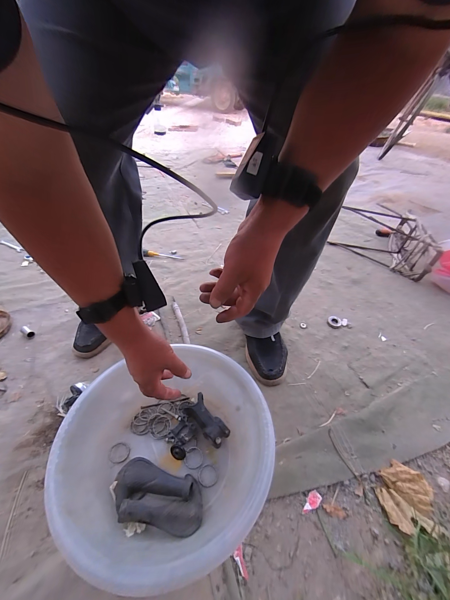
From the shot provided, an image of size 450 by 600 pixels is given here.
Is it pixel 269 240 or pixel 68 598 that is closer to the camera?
pixel 269 240

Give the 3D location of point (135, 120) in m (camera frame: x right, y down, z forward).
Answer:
(-0.147, -0.293, 0.405)

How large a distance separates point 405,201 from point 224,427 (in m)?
1.858

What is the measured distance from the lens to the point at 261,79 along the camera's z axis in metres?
0.386

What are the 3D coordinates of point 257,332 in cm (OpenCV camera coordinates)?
(8.2, 8.1, 61.6)

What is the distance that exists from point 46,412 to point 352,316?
2.751 ft

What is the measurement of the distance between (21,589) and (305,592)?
1.317 feet

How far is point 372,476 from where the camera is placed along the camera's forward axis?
0.465 metres

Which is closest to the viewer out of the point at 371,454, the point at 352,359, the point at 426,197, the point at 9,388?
the point at 371,454

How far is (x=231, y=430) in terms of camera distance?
0.488 m

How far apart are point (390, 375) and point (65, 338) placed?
83.3 centimetres

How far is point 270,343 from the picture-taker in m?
0.638

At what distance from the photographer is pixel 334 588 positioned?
362 mm

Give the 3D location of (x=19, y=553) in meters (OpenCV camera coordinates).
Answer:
(-0.307, 0.379, 0.369)

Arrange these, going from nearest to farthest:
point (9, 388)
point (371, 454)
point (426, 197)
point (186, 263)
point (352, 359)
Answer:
point (371, 454) → point (9, 388) → point (352, 359) → point (186, 263) → point (426, 197)

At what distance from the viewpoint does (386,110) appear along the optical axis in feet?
0.834

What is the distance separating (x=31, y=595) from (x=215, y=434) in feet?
1.041

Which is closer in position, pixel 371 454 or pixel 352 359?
pixel 371 454

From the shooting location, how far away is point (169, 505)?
386 millimetres

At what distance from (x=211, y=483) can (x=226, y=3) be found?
73.9 cm

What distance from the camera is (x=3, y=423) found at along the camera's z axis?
1.650ft

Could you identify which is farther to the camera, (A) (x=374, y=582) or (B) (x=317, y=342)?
(B) (x=317, y=342)

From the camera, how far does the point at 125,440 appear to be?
0.484m
